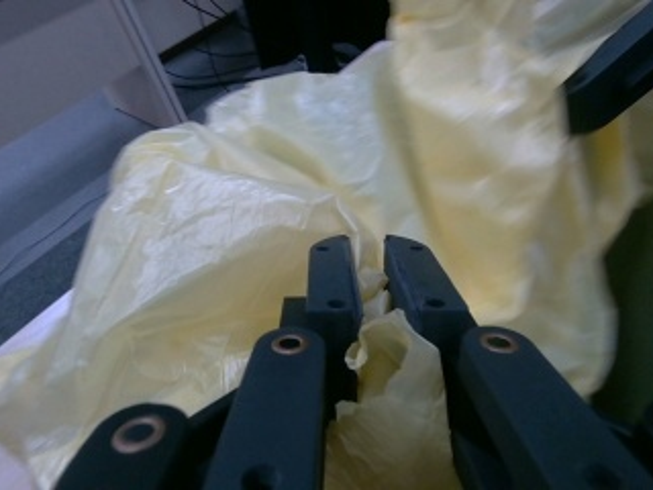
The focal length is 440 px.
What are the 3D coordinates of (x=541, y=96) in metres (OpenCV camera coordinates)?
(0.062, -0.043, 0.126)

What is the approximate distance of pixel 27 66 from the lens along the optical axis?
1.263m

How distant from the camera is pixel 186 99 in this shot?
1906 mm

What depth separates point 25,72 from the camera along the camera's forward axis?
1266mm

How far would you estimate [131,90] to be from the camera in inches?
68.72

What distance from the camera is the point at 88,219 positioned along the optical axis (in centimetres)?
151.5

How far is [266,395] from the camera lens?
0.062 m

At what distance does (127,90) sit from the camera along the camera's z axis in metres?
1.766

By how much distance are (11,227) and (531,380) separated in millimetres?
1886

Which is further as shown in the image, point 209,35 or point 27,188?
point 209,35

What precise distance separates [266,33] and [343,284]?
165.1 cm

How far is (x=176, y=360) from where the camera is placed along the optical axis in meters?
0.136

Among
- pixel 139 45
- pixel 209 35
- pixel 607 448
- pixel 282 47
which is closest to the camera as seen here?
pixel 607 448

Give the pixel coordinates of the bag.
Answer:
(309, 172)

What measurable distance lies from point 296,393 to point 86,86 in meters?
1.634

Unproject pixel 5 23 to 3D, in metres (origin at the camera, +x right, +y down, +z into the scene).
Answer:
(-0.865, -0.597, 1.187)

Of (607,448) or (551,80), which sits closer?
(607,448)

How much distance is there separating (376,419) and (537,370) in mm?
28
